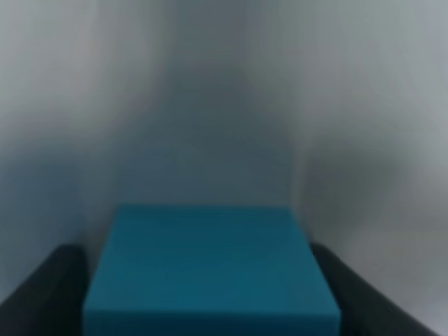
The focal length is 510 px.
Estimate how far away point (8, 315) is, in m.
0.089
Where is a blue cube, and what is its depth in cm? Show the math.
Pixel: (184, 270)
Edge pixels: (96, 270), (320, 270)
Apparent size = 320 - 96 = 224 px
True size ≈ 4.3 cm
Distance from the camera = focal length × true size / apparent size = 510 × 4.3 / 224 = 9.8 cm
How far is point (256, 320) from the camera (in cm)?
8.2
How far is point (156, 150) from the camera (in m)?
0.112
